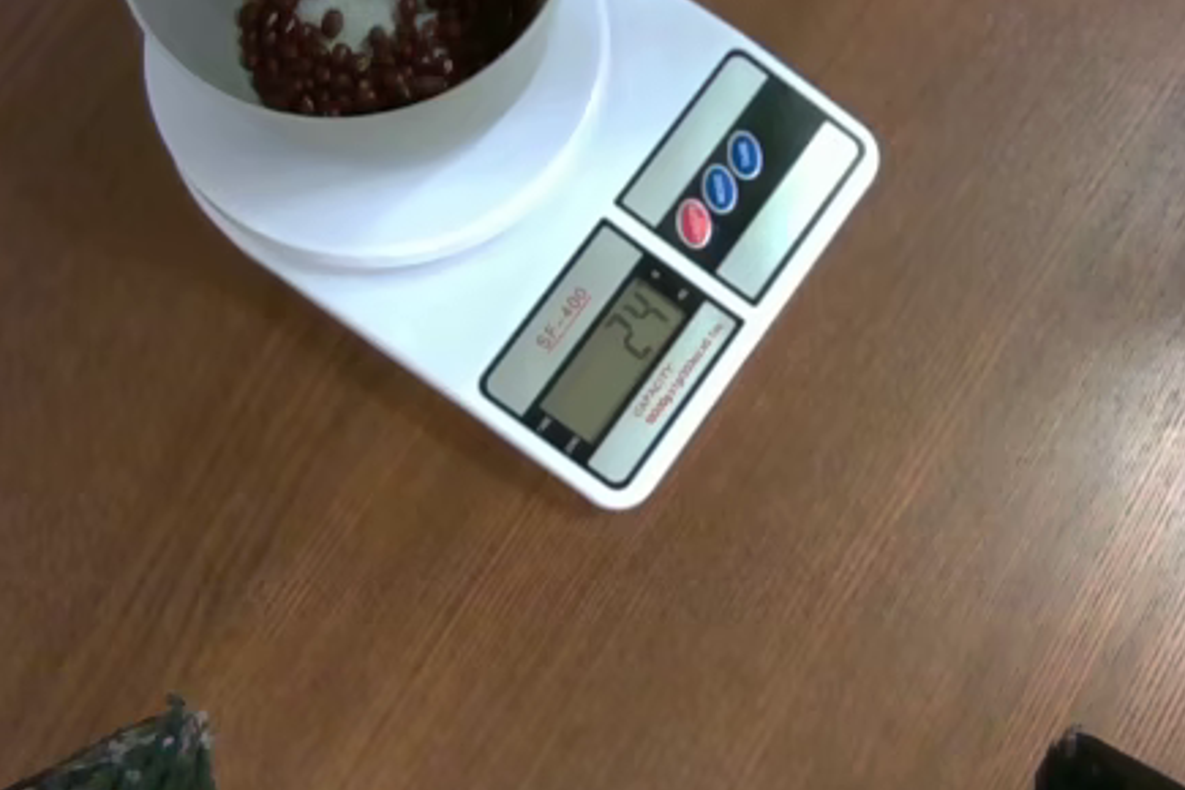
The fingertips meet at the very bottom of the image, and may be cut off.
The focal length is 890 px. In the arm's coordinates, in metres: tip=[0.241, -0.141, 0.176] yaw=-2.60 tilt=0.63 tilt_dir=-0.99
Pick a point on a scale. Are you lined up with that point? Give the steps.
Scale: pixel (565, 260)
Spot straight below the gripper: (647, 672)
Offset right in the image ≈ -0.027 m
Offset up in the image ≈ 0.127 m
Image right, in the arm's axes = (cos(yaw), sin(yaw)) = (cos(-2.60), sin(-2.60)) = (-0.857, -0.516)
Image up, in the arm's axes = (-sin(yaw), cos(yaw)) = (0.516, -0.857)
Move = offset right × image right + offset up × image up = -0.027 × (-0.857, -0.516) + 0.127 × (0.516, -0.857) = (0.089, -0.095) m
Target = tip + move = (0.241, -0.141) + (0.089, -0.095) = (0.330, -0.236) m
Length of the move = √(0.089² + (-0.095)²) = 0.130 m
Lined up (within 0.02 m)? 0.130 ≥ 0.02, so no
